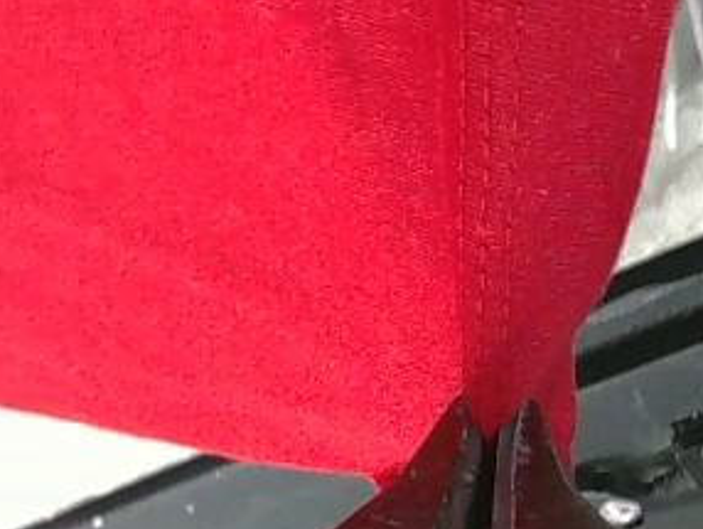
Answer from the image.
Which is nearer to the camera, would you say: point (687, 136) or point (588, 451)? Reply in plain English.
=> That's point (687, 136).
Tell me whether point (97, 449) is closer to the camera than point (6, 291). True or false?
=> False.
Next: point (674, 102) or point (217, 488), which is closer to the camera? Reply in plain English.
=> Going with point (674, 102).
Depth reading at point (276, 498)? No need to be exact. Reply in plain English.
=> Close to 26 centimetres.
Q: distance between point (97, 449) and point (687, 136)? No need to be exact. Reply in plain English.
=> My estimate is 16 centimetres.
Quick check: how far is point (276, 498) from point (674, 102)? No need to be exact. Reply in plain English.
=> Estimated: 15 centimetres.
